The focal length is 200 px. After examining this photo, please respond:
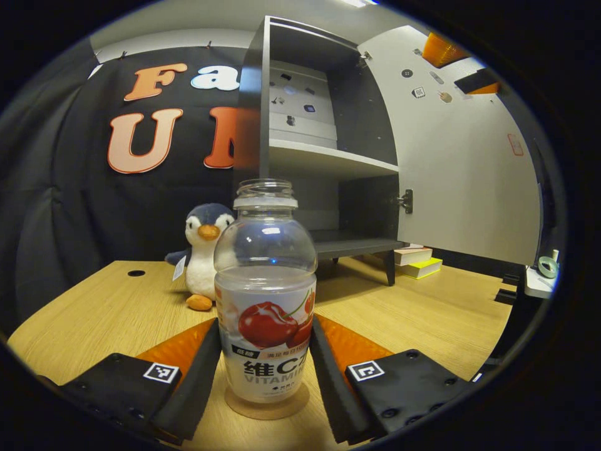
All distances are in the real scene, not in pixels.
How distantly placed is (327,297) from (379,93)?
0.639 metres

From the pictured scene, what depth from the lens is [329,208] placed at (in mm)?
652

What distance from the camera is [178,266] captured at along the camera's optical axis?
315 mm

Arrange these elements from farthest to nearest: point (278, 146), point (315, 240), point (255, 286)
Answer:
point (315, 240), point (278, 146), point (255, 286)

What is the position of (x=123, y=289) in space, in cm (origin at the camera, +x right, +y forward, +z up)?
(-40.4, 30.6, -17.5)

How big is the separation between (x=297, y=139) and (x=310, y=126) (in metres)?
0.086

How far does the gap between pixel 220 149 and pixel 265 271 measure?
0.672m

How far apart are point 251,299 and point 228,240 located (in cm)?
3.7

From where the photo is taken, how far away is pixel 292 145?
11.82 inches

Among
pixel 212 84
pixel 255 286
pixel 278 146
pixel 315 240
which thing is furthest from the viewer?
pixel 212 84

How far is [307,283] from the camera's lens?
10.1 centimetres

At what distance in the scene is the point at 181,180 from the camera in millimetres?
574

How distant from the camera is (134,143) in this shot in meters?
0.483

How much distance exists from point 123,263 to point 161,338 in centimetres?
47.7

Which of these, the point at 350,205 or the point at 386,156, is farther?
the point at 350,205

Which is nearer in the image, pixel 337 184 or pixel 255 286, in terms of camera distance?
pixel 255 286

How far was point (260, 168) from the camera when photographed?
0.271 metres

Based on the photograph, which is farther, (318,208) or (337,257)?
(318,208)

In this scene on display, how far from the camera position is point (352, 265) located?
65.9 cm

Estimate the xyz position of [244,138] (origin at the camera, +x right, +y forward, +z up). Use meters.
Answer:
(-0.113, 0.384, 0.215)

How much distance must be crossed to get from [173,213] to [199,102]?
1.688 ft

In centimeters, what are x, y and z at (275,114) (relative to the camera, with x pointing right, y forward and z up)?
(-6.2, 55.7, 40.8)

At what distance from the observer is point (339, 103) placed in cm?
60.6
